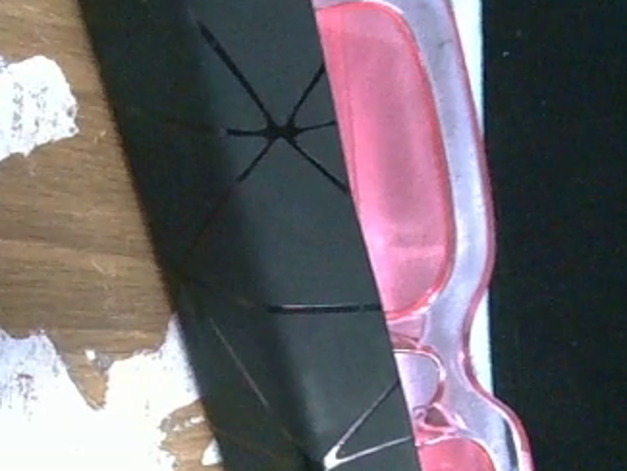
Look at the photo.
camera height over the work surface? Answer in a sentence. The camera is at 0.114 m.
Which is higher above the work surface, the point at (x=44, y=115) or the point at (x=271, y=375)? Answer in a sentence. The point at (x=271, y=375) is higher.
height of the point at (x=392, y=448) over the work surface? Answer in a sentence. It's 0.032 m up.
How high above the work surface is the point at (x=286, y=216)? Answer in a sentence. It's 0.028 m up.
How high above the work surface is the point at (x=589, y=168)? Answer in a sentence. Its height is 0.038 m.
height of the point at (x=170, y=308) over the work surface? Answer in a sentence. It's 0.000 m up.
